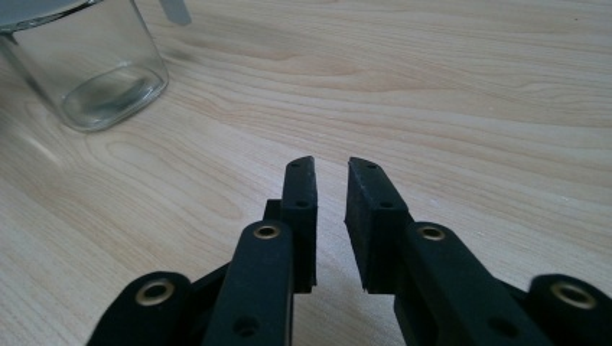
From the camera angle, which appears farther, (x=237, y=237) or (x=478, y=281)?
(x=237, y=237)

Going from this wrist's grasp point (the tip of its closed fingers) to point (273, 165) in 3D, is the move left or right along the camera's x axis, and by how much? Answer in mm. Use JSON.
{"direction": "left", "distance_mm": 26}

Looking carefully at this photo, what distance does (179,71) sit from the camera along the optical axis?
241 mm

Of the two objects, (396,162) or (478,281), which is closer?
(478,281)

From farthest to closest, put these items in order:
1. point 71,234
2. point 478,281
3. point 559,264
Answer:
point 71,234 > point 559,264 > point 478,281

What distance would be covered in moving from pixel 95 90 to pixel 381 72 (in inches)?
7.57

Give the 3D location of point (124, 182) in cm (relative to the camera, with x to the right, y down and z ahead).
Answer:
(-10.0, 0.5, 17.3)

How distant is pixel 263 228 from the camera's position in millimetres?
72

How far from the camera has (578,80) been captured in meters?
0.196

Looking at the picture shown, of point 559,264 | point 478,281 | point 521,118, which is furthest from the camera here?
point 521,118

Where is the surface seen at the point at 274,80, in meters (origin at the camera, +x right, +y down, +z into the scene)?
(-0.022, -0.066, 0.222)

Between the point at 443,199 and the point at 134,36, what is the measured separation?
216 mm

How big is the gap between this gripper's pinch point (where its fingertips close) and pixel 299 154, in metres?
0.066

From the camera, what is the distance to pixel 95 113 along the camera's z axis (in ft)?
0.677

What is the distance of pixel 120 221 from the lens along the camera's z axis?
0.157m

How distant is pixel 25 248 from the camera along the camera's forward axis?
0.151m

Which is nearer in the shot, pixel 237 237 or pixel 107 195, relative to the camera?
pixel 237 237

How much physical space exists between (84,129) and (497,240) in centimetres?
24.3

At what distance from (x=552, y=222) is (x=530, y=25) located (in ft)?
0.602

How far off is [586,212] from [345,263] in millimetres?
110

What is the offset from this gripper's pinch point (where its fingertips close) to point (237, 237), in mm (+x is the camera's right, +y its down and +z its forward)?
(-40, 23, 33)

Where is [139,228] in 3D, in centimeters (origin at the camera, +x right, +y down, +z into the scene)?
(-8.1, 2.7, 15.3)

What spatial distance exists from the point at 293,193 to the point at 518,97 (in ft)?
0.588

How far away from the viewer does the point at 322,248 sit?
0.453ft

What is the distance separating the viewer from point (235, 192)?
16.2 cm

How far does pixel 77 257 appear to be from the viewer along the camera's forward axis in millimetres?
146

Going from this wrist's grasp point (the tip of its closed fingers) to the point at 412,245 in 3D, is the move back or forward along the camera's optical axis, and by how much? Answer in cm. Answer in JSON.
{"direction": "back", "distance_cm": 4.7}
